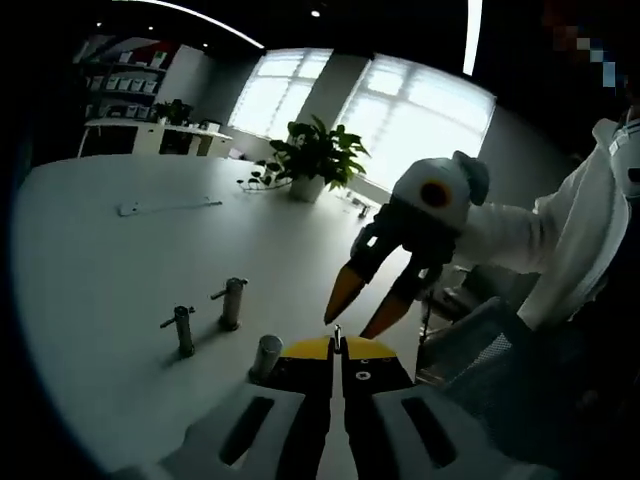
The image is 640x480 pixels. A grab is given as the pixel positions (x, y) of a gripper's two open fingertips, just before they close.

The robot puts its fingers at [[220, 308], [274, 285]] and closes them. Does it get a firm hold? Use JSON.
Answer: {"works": false, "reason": "finger_hits_object"}

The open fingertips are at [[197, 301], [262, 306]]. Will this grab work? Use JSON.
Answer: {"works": true}

